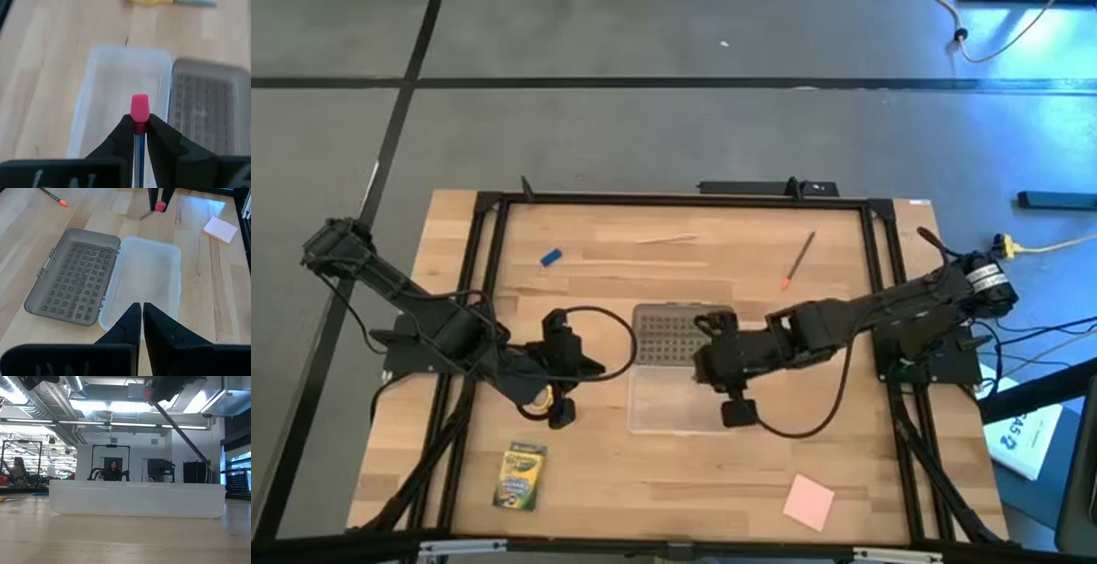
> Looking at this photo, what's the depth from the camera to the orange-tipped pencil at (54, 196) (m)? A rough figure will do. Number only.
0.50
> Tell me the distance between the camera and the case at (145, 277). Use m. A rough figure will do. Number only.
0.38
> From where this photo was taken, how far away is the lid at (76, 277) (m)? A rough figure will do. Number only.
0.35
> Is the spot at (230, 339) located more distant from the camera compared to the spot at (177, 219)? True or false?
False
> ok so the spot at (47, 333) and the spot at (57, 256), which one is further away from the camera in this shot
spot at (57, 256)
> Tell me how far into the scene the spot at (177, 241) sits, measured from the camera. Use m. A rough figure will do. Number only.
0.45
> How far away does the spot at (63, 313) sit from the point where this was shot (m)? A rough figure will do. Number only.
0.32
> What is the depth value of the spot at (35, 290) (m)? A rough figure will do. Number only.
0.32
